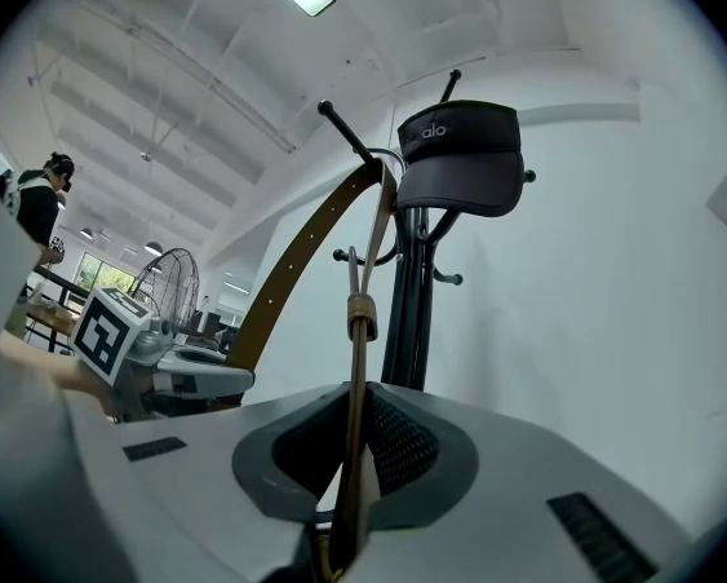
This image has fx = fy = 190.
[request] The surface at [510, 290]: more than 70 cm from the lens or not? Format: JSON
[reply] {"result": false}
[request] Depth of the surface at [430, 146] from the viewer in centimeters? Round it. Format: JSON
[reply] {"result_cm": 17}
[request] Camera-to-strap at [295, 263] range in centimeters? Round it. Format: JSON
[reply] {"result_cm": 21}
[request] How far away does the surface at [355, 184] sit from the point where this was shot in centimeters? Round it. Format: JSON
[reply] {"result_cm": 23}
[request] depth of the surface at [264, 222]
Report lengths in centimeters. Round it. Format: JSON
[reply] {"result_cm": 158}
[request] Tell me the distance from the camera to the surface at [469, 301]. Report lengths in centimeters. Round it. Format: JSON
[reply] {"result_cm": 46}
[request] Report the point-to-point distance between the strap at [295, 263] and the surface at [504, 295]. Report lengths in centimeters. Round it. Format: JSON
[reply] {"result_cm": 47}
